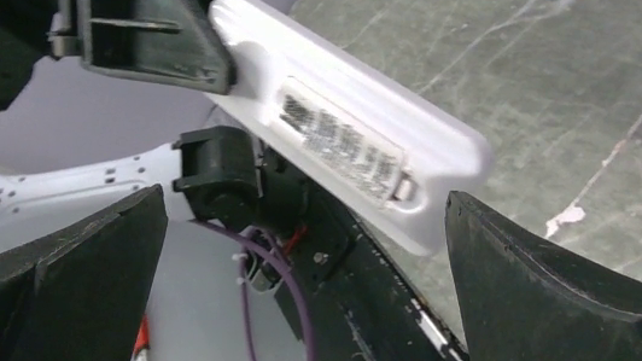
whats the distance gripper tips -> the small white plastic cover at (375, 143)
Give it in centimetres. About 3.7 cm straight-line.
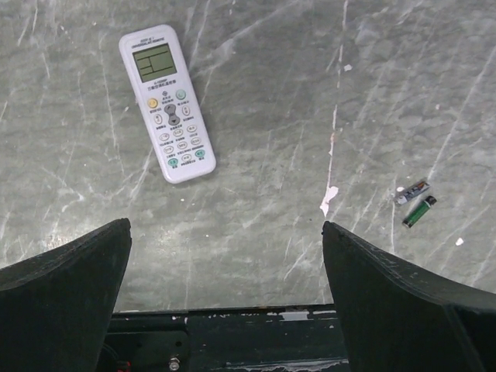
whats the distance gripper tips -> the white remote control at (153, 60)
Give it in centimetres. About 19.5 cm straight-line.
